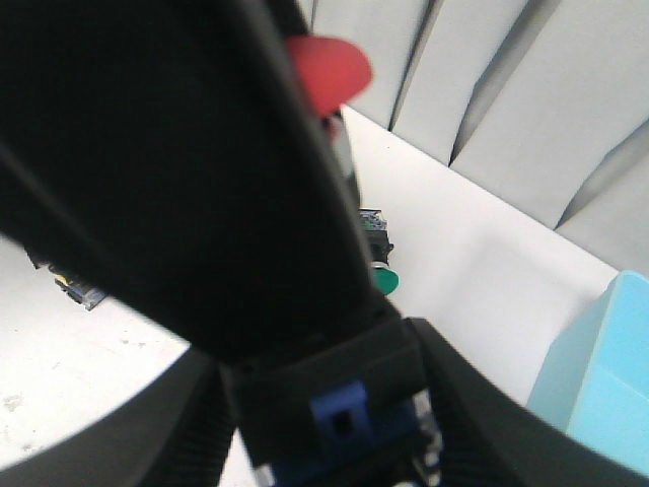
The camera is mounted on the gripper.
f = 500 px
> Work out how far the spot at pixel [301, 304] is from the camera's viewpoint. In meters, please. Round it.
0.09 meters.
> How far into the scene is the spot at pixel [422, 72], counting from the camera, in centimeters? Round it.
49 centimeters.
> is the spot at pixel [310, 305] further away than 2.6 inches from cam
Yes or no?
Yes.
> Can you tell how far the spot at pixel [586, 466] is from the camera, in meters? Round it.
0.08 meters.
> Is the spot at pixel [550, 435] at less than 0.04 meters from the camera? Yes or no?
No.
